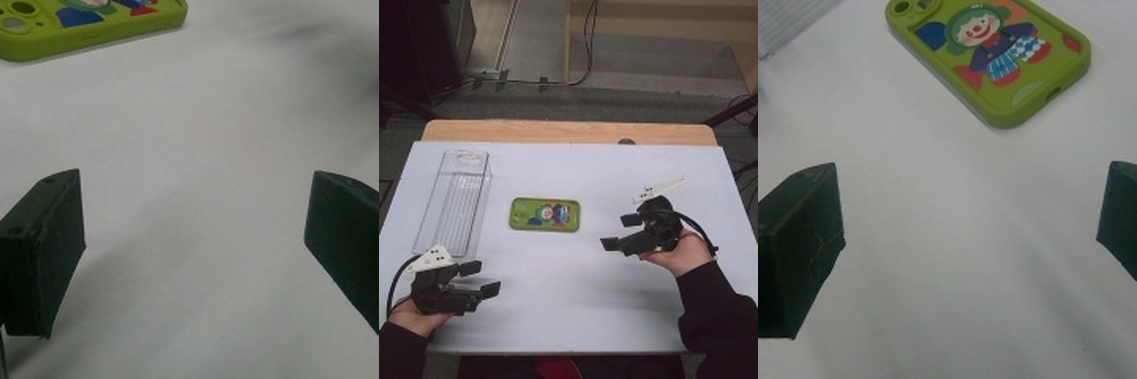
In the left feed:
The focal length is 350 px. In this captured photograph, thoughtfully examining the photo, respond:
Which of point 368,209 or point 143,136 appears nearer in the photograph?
point 368,209

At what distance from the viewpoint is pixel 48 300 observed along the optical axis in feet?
0.226

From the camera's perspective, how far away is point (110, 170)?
0.529 feet

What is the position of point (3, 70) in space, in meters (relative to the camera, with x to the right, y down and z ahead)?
(-0.097, -0.062, 0.171)

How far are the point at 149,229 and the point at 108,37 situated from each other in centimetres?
13.4

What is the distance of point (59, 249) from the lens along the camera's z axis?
76 mm

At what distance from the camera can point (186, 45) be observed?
0.250 m

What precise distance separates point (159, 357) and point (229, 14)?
284 millimetres

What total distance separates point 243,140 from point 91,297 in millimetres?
131

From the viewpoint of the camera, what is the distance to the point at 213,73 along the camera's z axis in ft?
0.792

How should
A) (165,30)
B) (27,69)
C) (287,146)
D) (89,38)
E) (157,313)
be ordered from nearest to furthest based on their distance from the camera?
(157,313) < (27,69) < (89,38) < (287,146) < (165,30)

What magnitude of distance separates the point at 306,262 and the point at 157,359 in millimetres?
91

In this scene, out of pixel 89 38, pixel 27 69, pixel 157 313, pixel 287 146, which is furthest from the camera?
pixel 287 146

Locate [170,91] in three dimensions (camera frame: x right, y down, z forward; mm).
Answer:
(-12, -61, 213)

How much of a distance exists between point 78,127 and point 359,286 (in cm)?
13.9

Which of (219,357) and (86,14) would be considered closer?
(219,357)

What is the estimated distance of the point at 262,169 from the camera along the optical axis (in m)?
0.204

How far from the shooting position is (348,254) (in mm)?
82

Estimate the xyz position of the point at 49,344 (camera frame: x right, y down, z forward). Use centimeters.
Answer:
(-4.7, 5.2, 11.1)

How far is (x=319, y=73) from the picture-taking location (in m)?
0.302

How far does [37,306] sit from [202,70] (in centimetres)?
20.7

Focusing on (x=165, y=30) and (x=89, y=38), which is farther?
(x=165, y=30)

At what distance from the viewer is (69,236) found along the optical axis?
81 mm
